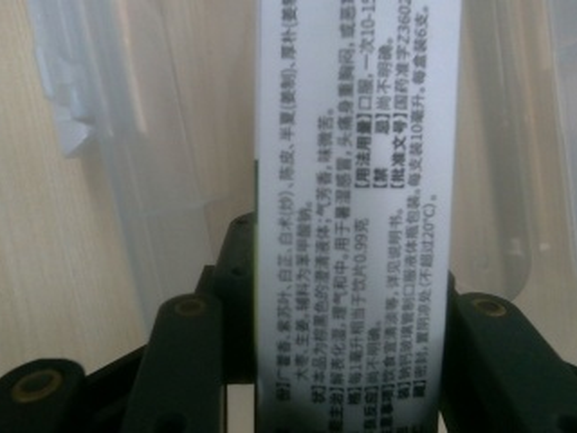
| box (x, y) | (357, 208) |
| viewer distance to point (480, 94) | 21.6 centimetres |
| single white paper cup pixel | can't see any single white paper cup |
